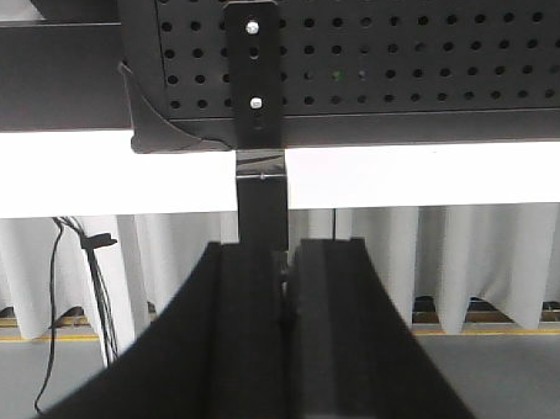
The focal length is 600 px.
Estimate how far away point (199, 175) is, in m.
0.365
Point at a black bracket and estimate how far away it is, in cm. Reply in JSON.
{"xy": [251, 21], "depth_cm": 33.5}
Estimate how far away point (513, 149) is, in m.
0.376
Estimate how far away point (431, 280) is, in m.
1.355
